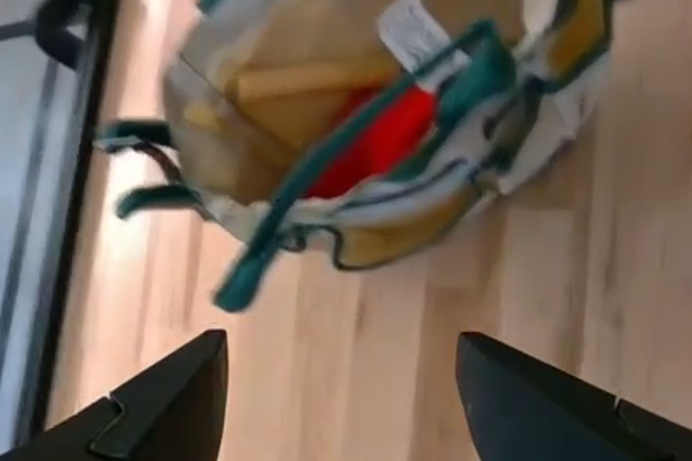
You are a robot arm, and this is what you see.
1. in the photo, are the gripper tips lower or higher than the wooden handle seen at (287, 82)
Lower.
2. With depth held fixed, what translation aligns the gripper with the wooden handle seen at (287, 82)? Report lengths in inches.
left by 0.5, up by 2.1
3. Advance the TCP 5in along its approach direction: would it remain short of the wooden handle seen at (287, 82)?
Yes.
